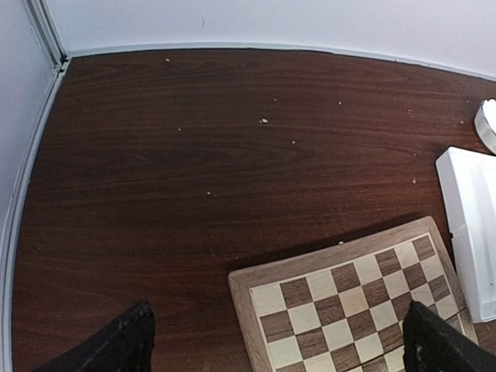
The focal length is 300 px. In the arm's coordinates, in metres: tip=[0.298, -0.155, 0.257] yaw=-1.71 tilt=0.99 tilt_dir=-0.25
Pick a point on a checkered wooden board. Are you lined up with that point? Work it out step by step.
Checkered wooden board: at (333, 318)
Spot straight below the gripper: (244, 328)
Error right in the image ≈ 0.097 m
Error up in the image ≈ 0.011 m
Image right, in the arm's axes = (cos(yaw), sin(yaw)) = (cos(-1.71), sin(-1.71)) = (-0.139, -0.990)
Image up, in the arm's axes = (-sin(yaw), cos(yaw)) = (0.990, -0.139)
Move = error right × image right + error up × image up = 0.097 × (-0.139, -0.990) + 0.011 × (0.990, -0.139) = (-0.003, -0.098) m
Goal = tip + move = (0.298, -0.155) + (-0.003, -0.098) = (0.295, -0.253) m
Length of the move = √((-0.003)² + (-0.098)²) = 0.098 m
Lined up (within 0.02 m)? 0.098 ≥ 0.02, so no
